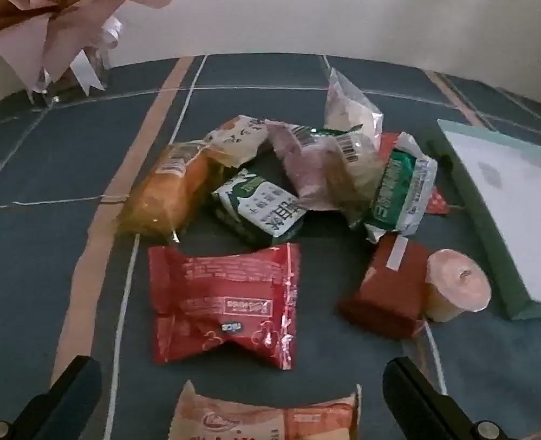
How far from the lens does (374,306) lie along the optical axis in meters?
0.19

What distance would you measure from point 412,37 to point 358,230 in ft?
1.65

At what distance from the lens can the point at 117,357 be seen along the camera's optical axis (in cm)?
18.6

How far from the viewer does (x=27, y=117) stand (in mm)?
431

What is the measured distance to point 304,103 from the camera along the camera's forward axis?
41.9cm

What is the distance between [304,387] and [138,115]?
37.8cm

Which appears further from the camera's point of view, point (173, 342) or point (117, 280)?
point (117, 280)

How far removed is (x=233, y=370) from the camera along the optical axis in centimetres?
18.6

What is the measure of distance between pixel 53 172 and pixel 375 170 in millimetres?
332

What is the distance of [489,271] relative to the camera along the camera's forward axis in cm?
24.3

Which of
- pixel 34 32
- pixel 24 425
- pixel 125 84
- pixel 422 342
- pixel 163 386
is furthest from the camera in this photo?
pixel 125 84

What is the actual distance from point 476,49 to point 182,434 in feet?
2.57

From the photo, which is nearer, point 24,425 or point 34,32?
point 24,425

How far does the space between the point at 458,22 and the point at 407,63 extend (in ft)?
0.50

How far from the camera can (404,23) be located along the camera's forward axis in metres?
0.52

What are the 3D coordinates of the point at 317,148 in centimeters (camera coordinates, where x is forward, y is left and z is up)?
(25.4, -3.6, 5.6)

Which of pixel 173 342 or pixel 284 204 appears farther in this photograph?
pixel 284 204

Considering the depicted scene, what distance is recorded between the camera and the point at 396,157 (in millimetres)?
211

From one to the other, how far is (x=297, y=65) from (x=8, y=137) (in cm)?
48.0

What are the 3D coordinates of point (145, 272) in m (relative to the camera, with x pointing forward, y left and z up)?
(0.233, 0.093, -0.038)

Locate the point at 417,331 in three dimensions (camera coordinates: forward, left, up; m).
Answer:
(0.195, -0.098, -0.069)

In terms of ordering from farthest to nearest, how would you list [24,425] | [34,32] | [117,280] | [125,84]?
[125,84] → [34,32] → [117,280] → [24,425]

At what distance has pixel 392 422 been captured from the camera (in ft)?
0.54
